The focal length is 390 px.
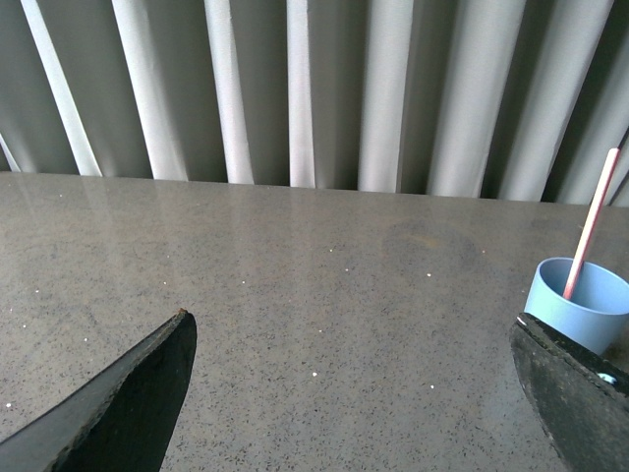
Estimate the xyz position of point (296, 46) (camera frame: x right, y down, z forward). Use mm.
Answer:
(-27, -295, 591)

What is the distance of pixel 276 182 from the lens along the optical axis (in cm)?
78.0

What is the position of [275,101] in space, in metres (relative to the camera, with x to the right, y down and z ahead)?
(-0.067, -0.245, 0.685)

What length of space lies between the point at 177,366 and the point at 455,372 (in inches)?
14.13

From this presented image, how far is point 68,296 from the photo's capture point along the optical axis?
479mm

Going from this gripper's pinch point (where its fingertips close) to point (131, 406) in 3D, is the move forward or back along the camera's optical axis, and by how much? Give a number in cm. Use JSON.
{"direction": "back", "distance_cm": 3.0}

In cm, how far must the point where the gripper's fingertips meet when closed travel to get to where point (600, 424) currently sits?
5.5

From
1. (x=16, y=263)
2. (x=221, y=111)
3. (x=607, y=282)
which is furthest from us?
(x=221, y=111)

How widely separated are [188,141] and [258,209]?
198mm

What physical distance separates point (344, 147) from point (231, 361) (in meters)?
0.456

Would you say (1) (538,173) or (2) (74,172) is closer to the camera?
(1) (538,173)

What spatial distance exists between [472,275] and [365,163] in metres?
0.303

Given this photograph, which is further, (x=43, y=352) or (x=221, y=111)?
(x=221, y=111)

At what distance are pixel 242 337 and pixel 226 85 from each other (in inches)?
17.00

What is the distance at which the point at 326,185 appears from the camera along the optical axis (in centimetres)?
74.9

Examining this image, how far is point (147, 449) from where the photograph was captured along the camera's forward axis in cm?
7.9

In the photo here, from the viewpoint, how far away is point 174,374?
0.087 metres

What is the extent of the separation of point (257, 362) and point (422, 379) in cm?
16.3

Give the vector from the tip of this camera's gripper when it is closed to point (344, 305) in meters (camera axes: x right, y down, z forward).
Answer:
(0.027, 0.055, 0.367)

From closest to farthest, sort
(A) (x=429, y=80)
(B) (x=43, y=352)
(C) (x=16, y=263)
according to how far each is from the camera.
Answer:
(B) (x=43, y=352), (C) (x=16, y=263), (A) (x=429, y=80)

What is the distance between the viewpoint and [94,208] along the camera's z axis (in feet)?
2.223

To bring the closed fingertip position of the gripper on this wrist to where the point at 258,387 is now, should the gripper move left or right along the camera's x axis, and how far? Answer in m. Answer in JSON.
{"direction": "left", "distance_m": 0.061}

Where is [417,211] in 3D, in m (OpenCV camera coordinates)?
(0.180, -0.052, 0.685)

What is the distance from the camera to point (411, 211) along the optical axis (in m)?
0.685

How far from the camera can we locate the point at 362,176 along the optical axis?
2.449 ft

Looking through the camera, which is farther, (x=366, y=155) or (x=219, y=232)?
(x=366, y=155)

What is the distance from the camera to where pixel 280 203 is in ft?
2.312
